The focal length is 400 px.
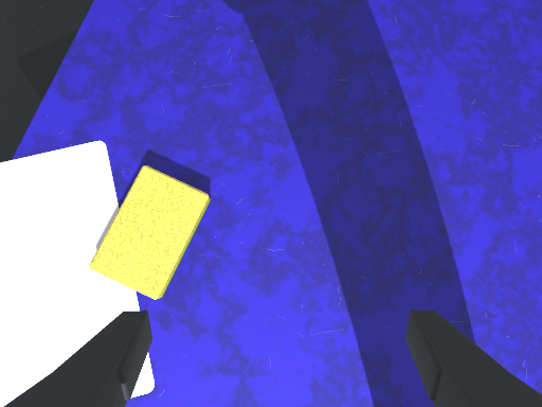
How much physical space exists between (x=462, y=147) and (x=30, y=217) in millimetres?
464

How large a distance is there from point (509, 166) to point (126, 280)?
42.0 centimetres

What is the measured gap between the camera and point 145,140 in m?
0.43

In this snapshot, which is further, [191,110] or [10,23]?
[10,23]

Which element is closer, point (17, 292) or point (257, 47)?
point (17, 292)

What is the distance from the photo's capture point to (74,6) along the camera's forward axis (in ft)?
3.13

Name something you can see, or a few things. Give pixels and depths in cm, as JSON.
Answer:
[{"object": "sponge", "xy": [150, 232], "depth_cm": 38.8}]

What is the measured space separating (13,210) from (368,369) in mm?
395

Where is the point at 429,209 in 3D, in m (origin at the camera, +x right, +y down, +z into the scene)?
(0.170, 0.006, 0.432)

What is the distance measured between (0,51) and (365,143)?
76.2 cm

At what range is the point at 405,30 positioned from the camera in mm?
465

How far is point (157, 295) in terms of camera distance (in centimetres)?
38.0

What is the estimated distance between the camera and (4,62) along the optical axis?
2.664 feet

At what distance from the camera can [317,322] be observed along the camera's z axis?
0.41 metres

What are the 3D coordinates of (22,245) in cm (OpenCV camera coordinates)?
(-25.0, 4.2, 40.6)

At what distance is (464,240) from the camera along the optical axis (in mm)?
429

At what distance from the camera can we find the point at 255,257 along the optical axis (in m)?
0.42
